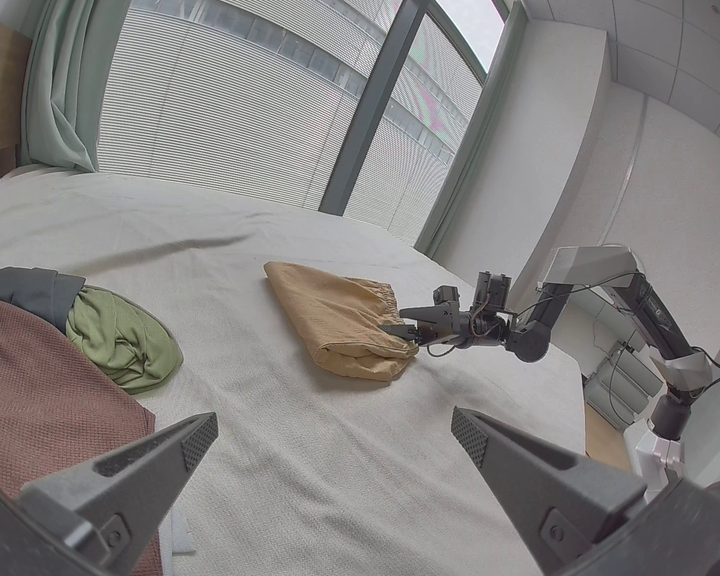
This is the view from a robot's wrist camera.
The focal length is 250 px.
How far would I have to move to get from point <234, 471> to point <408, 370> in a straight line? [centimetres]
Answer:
Approximately 30.0 centimetres.
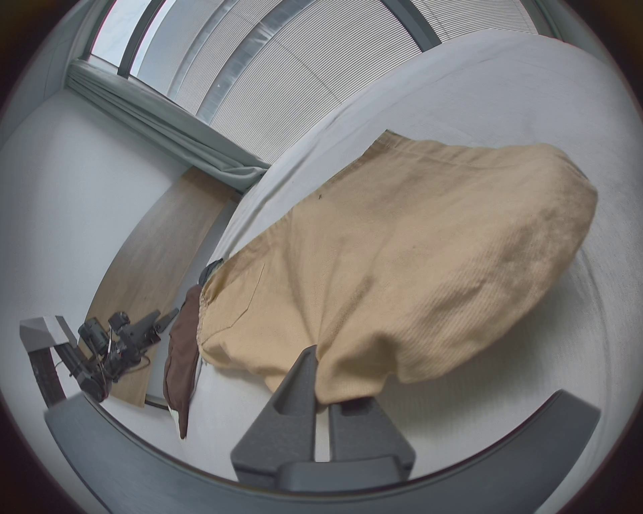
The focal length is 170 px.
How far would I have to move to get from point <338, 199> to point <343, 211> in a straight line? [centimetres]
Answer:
Approximately 2.7 centimetres.
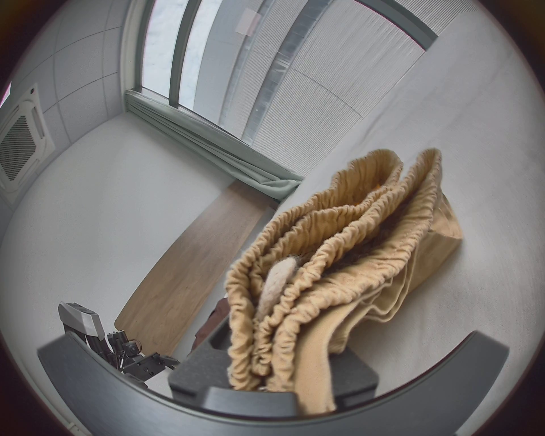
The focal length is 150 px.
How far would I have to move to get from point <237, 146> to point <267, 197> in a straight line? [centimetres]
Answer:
Approximately 51.5 centimetres.
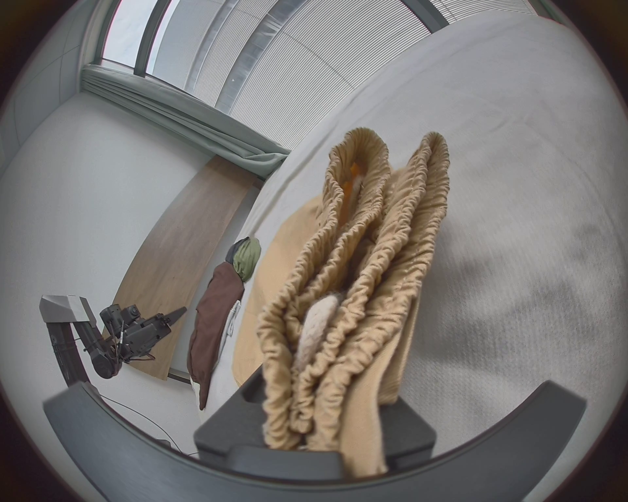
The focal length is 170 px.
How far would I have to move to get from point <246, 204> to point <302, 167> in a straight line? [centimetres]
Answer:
Approximately 81.0 centimetres.
